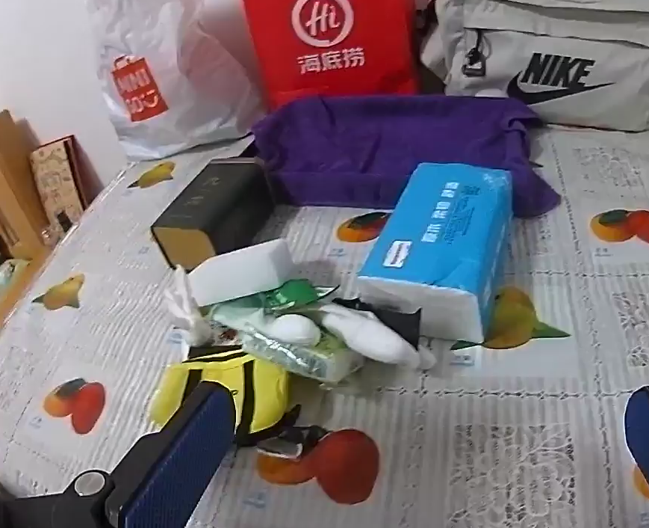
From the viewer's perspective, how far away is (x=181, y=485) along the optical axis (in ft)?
0.280

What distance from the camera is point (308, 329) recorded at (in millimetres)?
281

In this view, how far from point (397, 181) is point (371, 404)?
0.760 ft

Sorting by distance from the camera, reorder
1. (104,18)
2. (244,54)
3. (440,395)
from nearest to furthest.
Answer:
(440,395) → (104,18) → (244,54)

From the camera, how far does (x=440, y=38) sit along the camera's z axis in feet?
1.871

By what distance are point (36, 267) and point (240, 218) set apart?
77.9 centimetres

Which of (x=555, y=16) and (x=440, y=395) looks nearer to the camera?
(x=440, y=395)

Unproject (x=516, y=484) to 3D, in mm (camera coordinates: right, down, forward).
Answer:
(108, 134, 235)

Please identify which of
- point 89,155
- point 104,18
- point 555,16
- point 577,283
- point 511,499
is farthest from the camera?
point 89,155

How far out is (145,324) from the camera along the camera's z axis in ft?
1.392

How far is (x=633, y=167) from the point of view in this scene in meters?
0.432

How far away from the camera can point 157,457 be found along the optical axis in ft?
0.269

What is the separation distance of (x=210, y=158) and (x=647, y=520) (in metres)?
0.673

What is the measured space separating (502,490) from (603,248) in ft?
0.793

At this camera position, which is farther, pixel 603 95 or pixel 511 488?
pixel 603 95

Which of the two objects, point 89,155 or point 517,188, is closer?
point 517,188

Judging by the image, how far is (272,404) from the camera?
29.3 cm

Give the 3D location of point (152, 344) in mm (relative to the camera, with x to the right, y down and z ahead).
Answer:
(-162, 73, 401)

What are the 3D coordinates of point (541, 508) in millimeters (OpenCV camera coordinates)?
(118, 145, 218)

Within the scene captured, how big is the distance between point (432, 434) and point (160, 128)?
0.583m

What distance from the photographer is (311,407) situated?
31.6 cm

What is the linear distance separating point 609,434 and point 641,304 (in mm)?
123

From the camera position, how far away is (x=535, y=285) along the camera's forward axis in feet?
1.133
